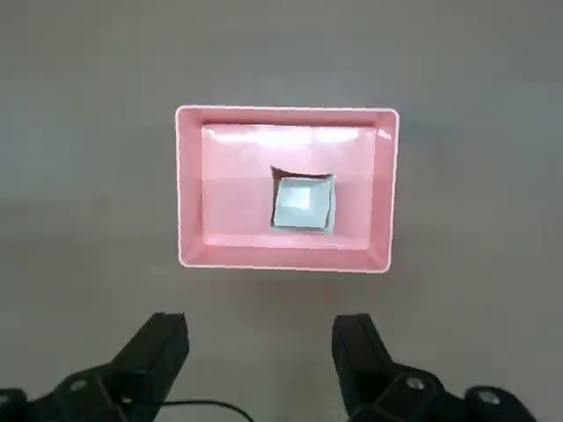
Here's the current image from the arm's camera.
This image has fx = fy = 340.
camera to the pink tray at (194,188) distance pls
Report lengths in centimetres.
Somewhere near 56.4 cm.
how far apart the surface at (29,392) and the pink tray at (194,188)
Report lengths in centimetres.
approx 54.6 cm
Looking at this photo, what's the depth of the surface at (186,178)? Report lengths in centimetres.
Looks like 52.7 cm.
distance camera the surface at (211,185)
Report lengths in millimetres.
It's 600 mm away.
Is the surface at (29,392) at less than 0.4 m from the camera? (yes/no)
no
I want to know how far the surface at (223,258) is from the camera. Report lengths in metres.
Close to 0.550 m.
